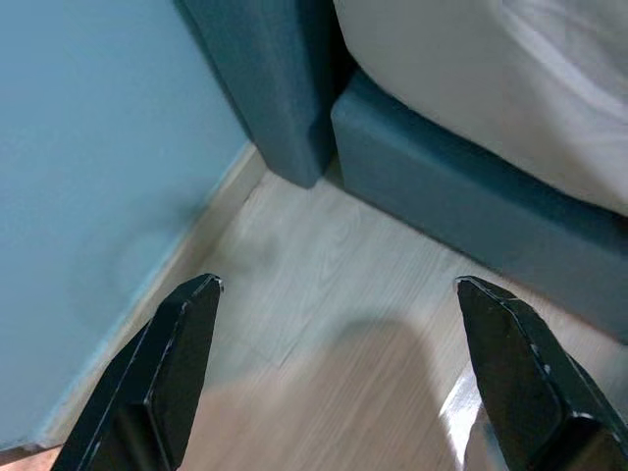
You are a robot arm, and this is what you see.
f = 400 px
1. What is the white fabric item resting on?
It is resting on the blue upholstered base.
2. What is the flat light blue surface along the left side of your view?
Wall
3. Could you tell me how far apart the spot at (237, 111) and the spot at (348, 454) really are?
47.1 cm
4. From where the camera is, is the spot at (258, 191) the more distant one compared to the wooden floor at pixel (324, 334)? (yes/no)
yes
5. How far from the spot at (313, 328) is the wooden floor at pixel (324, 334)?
1.8 cm
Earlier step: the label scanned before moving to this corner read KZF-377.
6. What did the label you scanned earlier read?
The label read KZF-377.
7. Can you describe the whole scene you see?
I am looking down at a corner where a light blue wall meets a pale wood-look floor. A blue upholstered piece of furniture with white fabric on it stands at the upper right, and my two dark gripper fingers show at the lower left and lower right. A soft shadow falls across the floor between them.
